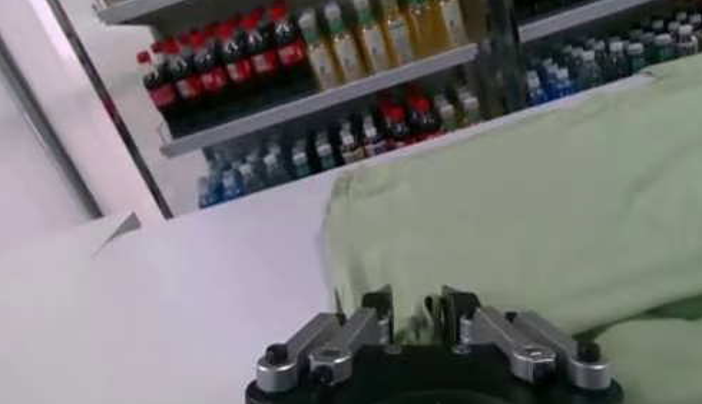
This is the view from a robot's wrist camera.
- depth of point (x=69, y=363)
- Approximately 351 mm.
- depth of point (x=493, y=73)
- Approximately 1197 mm.
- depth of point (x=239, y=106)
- Approximately 1294 mm.
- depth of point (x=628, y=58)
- Approximately 1237 mm.
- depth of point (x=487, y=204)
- Approximately 347 mm.
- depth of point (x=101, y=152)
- Approximately 2048 mm.
